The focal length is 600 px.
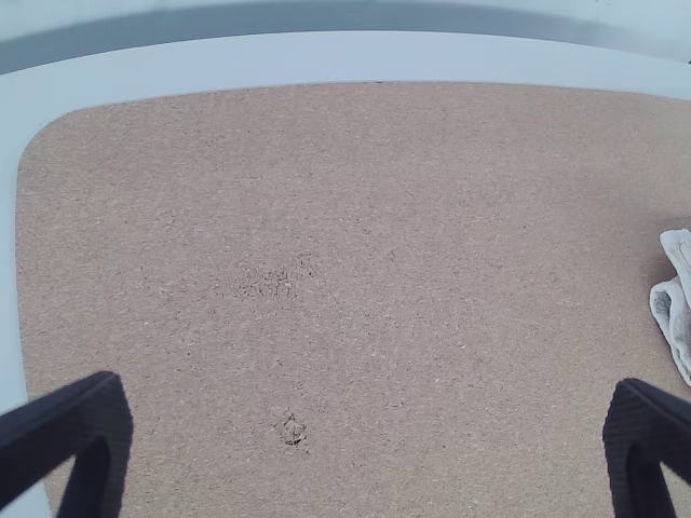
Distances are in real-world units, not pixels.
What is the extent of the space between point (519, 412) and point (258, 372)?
13.2 cm

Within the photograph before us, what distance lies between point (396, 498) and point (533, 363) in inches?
4.10

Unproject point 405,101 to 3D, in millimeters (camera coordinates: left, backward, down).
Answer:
(-20, -350, -102)

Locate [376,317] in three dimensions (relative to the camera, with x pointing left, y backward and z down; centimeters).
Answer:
(-0.2, -28.7, 2.3)

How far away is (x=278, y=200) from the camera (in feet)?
0.974

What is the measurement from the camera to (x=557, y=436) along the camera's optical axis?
11.38 inches

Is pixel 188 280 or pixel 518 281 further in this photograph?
pixel 518 281

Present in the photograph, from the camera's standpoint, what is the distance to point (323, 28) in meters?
0.698

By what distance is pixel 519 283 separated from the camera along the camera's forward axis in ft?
1.050

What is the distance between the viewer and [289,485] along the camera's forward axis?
0.797 feet

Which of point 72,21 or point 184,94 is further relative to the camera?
point 72,21

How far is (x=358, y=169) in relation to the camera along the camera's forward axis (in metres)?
0.319

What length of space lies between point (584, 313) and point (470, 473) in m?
0.120

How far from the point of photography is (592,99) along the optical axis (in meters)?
0.411

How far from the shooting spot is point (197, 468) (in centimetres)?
23.3

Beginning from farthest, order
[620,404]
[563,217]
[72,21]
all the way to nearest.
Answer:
[72,21]
[563,217]
[620,404]

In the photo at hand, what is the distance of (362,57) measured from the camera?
1.171 feet

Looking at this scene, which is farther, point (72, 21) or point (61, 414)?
point (72, 21)

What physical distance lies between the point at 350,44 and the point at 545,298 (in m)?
0.199

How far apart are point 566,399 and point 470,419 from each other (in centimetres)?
6.0

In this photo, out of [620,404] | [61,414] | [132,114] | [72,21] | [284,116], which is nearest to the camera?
[61,414]

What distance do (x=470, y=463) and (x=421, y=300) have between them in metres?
0.085

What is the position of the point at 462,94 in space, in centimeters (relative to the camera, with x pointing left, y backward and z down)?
(-5.8, -36.7, -11.3)
